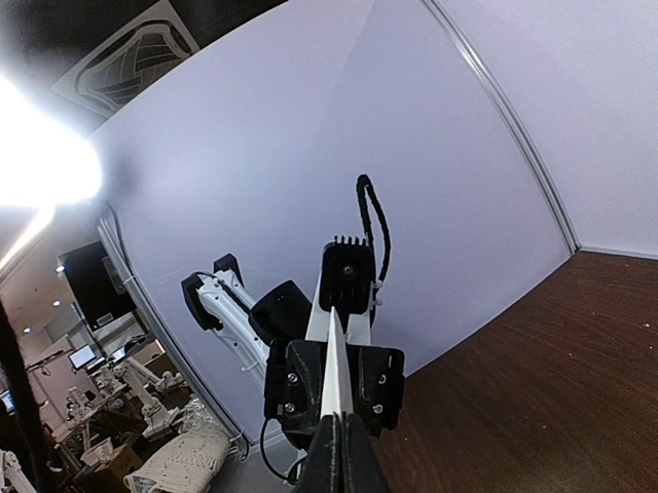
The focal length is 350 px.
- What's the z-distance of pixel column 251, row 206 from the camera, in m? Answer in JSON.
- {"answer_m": 0.757}
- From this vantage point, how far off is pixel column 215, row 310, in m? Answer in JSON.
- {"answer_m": 0.469}
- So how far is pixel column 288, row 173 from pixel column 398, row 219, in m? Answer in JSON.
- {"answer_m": 0.266}
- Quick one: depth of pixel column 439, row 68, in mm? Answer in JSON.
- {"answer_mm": 769}
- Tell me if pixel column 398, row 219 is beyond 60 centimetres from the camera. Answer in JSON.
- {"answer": true}
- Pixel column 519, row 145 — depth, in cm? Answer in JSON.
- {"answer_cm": 78.6}
